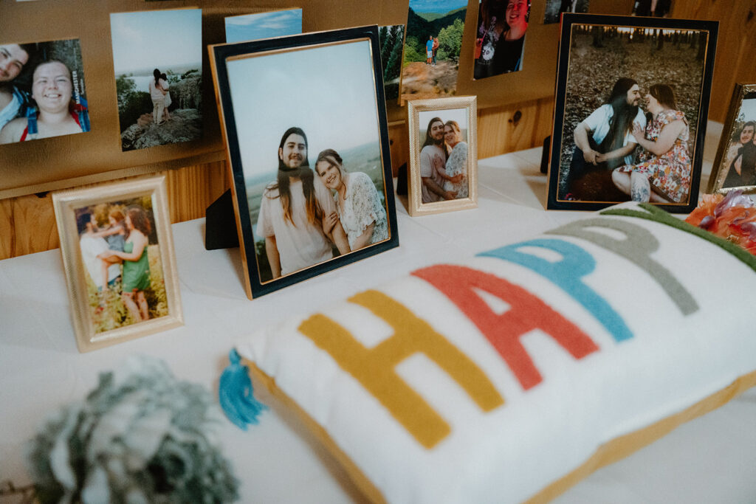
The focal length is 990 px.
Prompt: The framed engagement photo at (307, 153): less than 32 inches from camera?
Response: no

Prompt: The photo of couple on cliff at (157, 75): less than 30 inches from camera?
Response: no

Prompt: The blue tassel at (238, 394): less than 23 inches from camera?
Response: no

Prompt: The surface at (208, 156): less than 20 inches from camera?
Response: no

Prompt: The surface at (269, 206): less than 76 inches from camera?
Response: yes

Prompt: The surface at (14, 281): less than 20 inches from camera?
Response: no

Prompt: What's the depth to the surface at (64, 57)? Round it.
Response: It's about 41 inches away.

